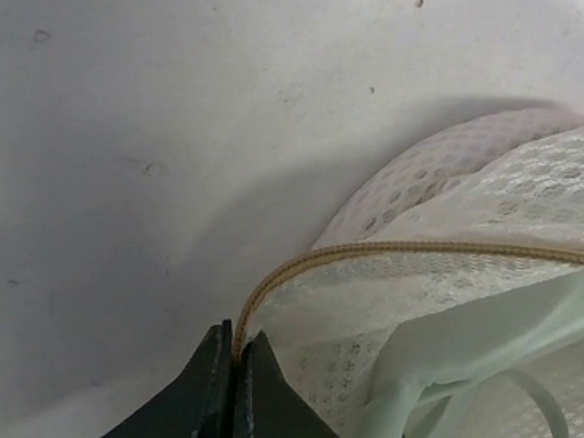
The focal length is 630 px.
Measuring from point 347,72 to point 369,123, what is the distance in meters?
0.02

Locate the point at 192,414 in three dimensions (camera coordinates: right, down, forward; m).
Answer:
(-0.015, 0.029, 0.089)

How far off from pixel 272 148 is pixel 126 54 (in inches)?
1.64

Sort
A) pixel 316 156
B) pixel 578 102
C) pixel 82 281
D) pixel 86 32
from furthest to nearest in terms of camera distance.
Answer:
pixel 578 102 > pixel 316 156 > pixel 82 281 > pixel 86 32

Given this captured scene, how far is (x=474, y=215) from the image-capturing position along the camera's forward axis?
15.2 centimetres

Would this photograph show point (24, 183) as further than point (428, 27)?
No

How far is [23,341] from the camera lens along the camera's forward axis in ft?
0.42

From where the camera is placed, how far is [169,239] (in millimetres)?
140

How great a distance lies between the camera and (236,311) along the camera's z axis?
162 millimetres

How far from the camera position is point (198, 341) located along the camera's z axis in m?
0.16

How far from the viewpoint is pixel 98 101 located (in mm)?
117

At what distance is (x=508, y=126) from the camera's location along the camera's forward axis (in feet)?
0.56

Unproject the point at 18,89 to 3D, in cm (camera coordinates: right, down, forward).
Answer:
(-4.8, -2.2, 10.8)

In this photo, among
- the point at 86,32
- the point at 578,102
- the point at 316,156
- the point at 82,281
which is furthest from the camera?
the point at 578,102

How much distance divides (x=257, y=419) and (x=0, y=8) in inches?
3.02

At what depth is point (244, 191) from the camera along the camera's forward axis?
147 millimetres

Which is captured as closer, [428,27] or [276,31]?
[276,31]

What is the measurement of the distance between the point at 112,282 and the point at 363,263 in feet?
0.19

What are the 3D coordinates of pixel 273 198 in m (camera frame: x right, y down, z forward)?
(-0.005, -0.005, 0.153)

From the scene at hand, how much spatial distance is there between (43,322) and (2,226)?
0.03m

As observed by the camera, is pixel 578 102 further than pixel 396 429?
Yes

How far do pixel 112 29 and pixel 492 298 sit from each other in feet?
0.35

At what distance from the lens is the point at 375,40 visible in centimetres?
15.0
